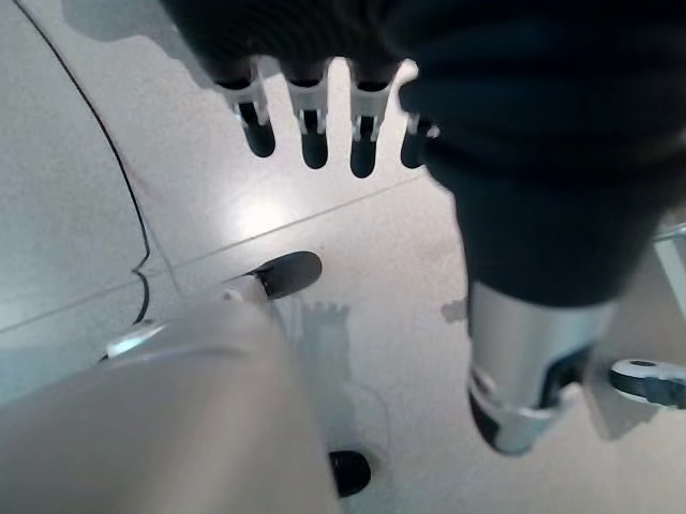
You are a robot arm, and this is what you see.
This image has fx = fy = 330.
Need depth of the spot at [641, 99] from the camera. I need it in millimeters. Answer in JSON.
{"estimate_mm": 54}

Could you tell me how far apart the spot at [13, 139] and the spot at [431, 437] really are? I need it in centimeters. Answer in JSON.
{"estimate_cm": 93.8}

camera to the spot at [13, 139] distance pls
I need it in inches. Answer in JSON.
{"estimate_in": 24.0}

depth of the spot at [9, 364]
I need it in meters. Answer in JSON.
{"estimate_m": 0.589}

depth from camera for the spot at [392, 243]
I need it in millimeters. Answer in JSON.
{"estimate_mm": 631}

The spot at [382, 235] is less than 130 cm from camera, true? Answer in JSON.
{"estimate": true}

